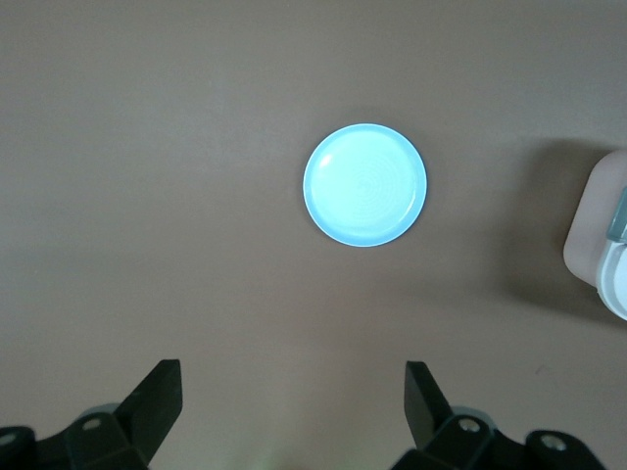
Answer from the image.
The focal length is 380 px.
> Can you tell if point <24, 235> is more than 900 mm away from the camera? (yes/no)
no
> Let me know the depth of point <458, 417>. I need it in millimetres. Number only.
112
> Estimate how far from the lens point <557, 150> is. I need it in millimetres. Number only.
558
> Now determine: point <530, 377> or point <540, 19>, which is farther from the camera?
point <530, 377>
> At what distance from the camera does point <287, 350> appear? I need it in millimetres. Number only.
655
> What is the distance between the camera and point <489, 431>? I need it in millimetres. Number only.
103
